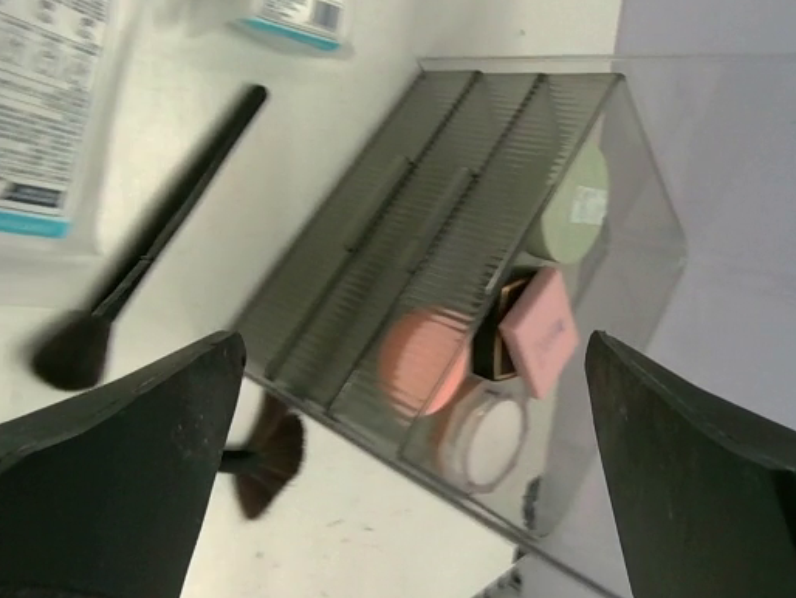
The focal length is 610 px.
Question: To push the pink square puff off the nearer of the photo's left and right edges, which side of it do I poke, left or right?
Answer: left

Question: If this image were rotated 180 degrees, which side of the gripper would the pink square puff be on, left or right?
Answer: left

